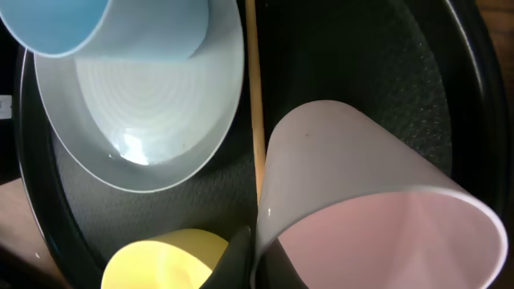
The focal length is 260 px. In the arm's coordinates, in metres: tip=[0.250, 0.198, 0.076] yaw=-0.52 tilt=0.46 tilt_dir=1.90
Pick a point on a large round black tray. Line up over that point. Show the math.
Large round black tray: pixel (385, 56)
Going straight down, the gripper lands at: (299, 181)
Offset right in the image ≈ 0.047 m
Offset up in the image ≈ 0.077 m
Image right, in the arm's axes = (cos(yaw), sin(yaw)) = (cos(-0.52), sin(-0.52)) = (0.868, -0.497)
Image up, in the arm's axes = (-sin(yaw), cos(yaw)) = (0.497, 0.868)
Move = offset right × image right + offset up × image up = 0.047 × (0.868, -0.497) + 0.077 × (0.497, 0.868) = (0.079, 0.043) m
Goal = tip + move = (0.250, 0.198) + (0.079, 0.043) = (0.329, 0.241) m
Length of the move = √(0.079² + 0.043²) = 0.090 m
Lined up before the move (within 0.02 m)? 0.090 ≥ 0.02, so no
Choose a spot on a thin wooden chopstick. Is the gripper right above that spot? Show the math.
Thin wooden chopstick: pixel (254, 88)
Going straight down, the gripper lands at: (299, 181)
Offset right in the image ≈ -0.030 m
Offset up in the image ≈ 0.060 m
Image right, in the arm's axes = (cos(yaw), sin(yaw)) = (cos(-0.52), sin(-0.52)) = (0.868, -0.497)
Image up, in the arm's axes = (-sin(yaw), cos(yaw)) = (0.497, 0.868)
Move = offset right × image right + offset up × image up = -0.030 × (0.868, -0.497) + 0.060 × (0.497, 0.868) = (0.004, 0.067) m
Goal = tip + move = (0.250, 0.198) + (0.004, 0.067) = (0.254, 0.265) m
Length of the move = √(0.004² + 0.067²) = 0.067 m
Lined up (within 0.02 m)? 0.067 ≥ 0.02, so no
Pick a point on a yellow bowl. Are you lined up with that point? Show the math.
Yellow bowl: pixel (161, 261)
Going straight down, the gripper lands at: (299, 181)
Offset right in the image ≈ -0.091 m
Offset up in the image ≈ -0.062 m
Image right, in the arm's axes = (cos(yaw), sin(yaw)) = (cos(-0.52), sin(-0.52)) = (0.868, -0.497)
Image up, in the arm's axes = (-sin(yaw), cos(yaw)) = (0.497, 0.868)
Move = offset right × image right + offset up × image up = -0.091 × (0.868, -0.497) + (-0.062) × (0.497, 0.868) = (-0.110, -0.009) m
Goal = tip + move = (0.250, 0.198) + (-0.110, -0.009) = (0.140, 0.189) m
Length of the move = √((-0.110)² + (-0.009)²) = 0.110 m
Lined up (within 0.02 m)? 0.110 ≥ 0.02, so no
